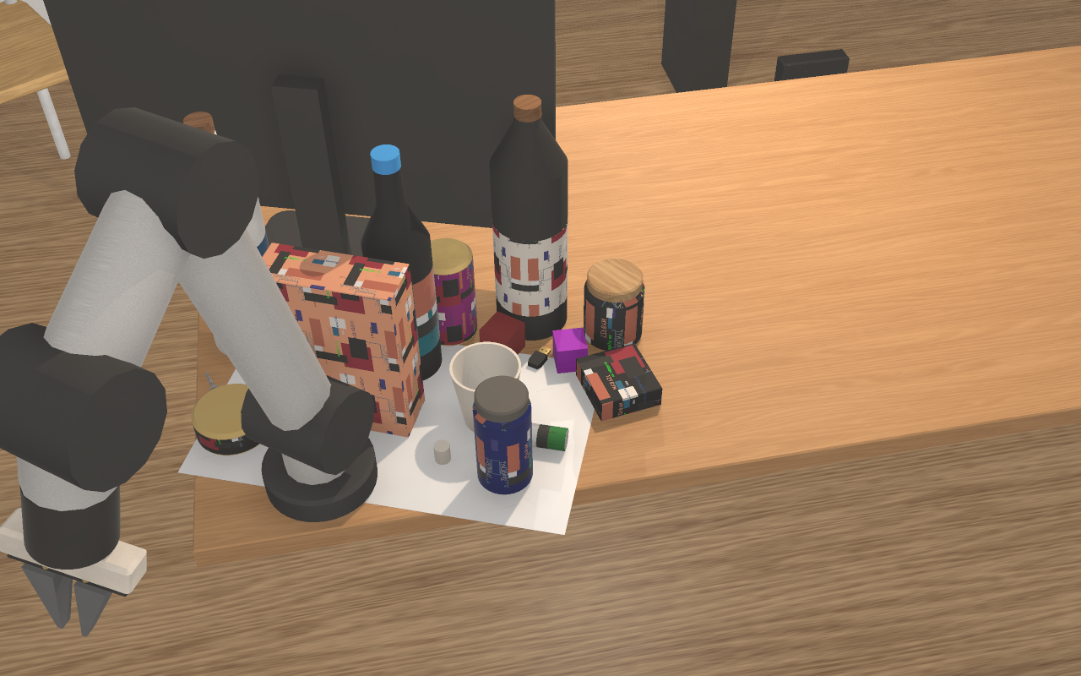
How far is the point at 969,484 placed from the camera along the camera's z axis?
233.3 cm

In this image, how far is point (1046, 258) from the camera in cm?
153.2

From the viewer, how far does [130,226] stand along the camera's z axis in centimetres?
84.6

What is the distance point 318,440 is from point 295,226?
0.520m

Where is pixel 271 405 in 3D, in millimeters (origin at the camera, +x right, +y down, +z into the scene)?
(-258, 64, 1115)

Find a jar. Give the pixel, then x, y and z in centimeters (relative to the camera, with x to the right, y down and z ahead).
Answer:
[613, 304], at (8.5, -3.9, 135.7)

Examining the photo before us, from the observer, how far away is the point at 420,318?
1.316 m

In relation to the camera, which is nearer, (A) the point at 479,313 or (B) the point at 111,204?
(B) the point at 111,204

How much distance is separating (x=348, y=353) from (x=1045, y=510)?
161.7 cm

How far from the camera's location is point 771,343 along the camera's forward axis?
4.661ft

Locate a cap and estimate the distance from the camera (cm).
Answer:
[442, 452], 127.2 cm

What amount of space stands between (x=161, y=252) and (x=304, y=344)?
255 mm

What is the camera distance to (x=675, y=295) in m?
1.487

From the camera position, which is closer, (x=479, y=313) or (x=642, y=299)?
(x=642, y=299)

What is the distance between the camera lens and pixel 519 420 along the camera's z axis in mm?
1180

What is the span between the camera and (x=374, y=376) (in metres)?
1.257

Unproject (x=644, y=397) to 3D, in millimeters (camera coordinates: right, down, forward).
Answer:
(119, 68, 1328)

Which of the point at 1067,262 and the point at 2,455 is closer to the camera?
the point at 1067,262

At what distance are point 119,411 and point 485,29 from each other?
0.644 metres
